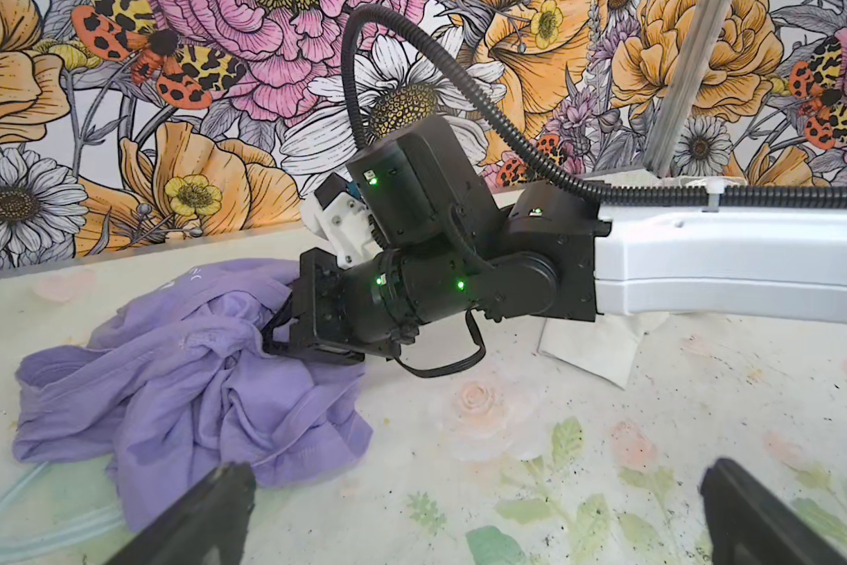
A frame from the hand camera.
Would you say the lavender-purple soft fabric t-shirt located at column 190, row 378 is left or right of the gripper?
left
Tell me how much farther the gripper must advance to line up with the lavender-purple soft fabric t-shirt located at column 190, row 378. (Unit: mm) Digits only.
208
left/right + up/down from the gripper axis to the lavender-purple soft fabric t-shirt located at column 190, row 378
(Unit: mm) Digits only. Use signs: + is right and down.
-213, 167
